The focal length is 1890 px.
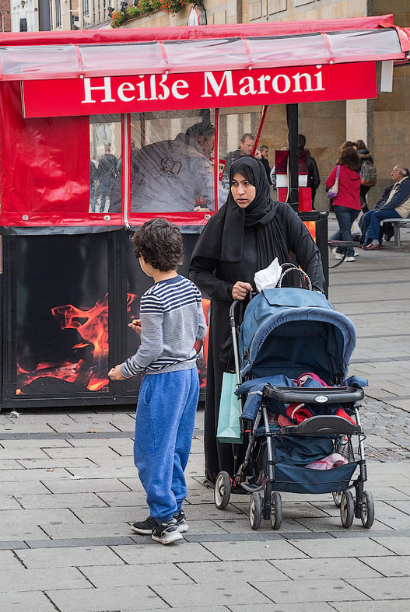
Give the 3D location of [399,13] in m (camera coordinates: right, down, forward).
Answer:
(4.33, -6.51, 42.03)

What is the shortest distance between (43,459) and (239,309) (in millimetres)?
2070

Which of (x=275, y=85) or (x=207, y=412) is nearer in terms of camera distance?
(x=207, y=412)

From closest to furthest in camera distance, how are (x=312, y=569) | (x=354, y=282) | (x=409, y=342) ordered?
(x=312, y=569) → (x=409, y=342) → (x=354, y=282)

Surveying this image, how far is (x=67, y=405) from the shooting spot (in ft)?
44.8

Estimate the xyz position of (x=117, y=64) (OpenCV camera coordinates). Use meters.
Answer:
(-0.59, -1.62, 12.63)

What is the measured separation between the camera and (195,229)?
539 inches

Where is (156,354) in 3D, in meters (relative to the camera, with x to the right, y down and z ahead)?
(-0.22, 0.22, 8.59)

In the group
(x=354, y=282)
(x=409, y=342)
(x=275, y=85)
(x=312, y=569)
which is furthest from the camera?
(x=354, y=282)

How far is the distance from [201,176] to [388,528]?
5121 mm

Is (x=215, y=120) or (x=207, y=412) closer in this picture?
(x=207, y=412)

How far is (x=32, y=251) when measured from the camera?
43.7 feet

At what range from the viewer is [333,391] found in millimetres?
9031

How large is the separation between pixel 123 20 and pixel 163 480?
2395 inches

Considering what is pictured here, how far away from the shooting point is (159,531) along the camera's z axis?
8774 mm

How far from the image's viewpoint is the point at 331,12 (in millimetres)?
43655

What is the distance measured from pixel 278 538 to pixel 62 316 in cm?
484

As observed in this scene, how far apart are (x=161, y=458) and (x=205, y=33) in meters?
5.27

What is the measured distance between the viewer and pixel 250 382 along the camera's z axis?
9.20m

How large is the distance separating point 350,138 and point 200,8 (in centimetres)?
1262

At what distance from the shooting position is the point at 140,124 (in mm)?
13545

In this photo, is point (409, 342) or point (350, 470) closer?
point (350, 470)

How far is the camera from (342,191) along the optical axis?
31.1m
